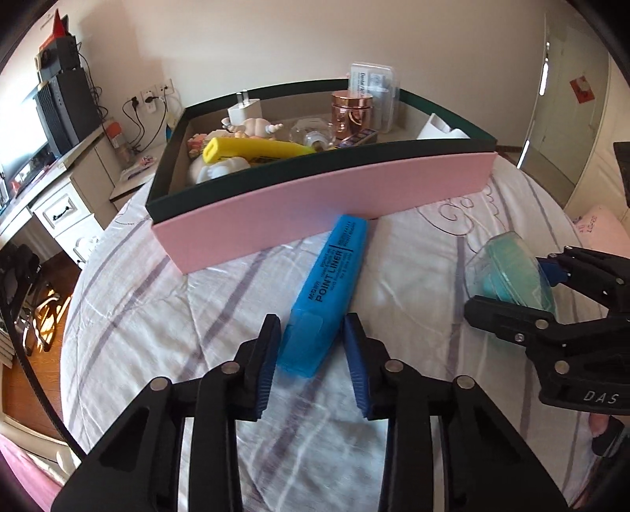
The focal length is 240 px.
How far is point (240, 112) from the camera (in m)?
0.220
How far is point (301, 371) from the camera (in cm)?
10.1
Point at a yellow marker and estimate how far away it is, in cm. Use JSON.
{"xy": [221, 148], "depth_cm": 13.2}
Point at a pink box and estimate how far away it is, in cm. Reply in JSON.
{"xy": [243, 225], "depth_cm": 13.7}
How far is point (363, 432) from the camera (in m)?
0.086
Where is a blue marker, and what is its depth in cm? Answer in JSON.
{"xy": [322, 303], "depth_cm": 11.5}
